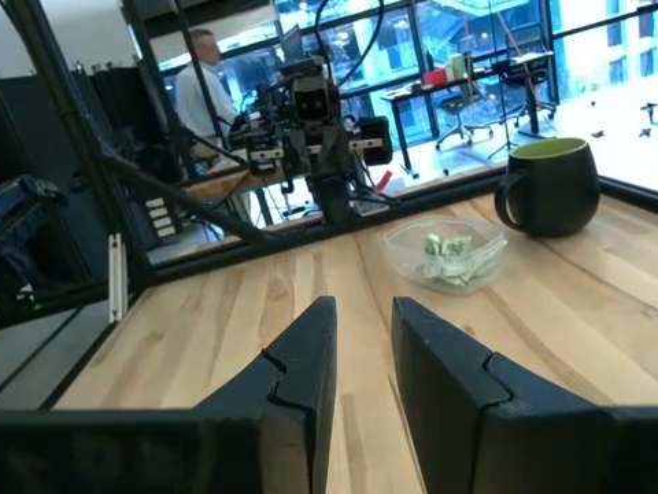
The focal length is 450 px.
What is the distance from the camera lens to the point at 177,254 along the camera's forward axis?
2.787 feet

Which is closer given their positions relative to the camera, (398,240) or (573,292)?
(573,292)

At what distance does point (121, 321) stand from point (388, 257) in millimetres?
409

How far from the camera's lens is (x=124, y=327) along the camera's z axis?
2.125ft

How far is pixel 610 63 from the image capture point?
14.230 feet

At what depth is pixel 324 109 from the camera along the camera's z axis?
0.567m

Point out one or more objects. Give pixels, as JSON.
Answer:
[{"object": "clear plastic tub", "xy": [451, 257]}, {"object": "person", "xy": [209, 83]}]

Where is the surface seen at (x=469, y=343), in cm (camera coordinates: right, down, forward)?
(2.5, 1.7, 8.0)

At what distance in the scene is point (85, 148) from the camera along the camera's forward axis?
2.276ft

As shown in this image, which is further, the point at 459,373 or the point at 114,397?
the point at 114,397

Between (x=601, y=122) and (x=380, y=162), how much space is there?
14.583ft

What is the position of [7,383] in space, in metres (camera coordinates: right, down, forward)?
(-1.865, 0.791, 2.571)

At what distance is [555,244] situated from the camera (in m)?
0.523

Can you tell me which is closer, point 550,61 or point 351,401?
point 351,401

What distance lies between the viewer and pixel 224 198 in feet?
5.704

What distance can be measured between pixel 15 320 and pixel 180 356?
47.1 centimetres

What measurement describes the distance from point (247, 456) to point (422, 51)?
4.850 m

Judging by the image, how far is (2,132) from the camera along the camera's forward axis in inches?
125.11
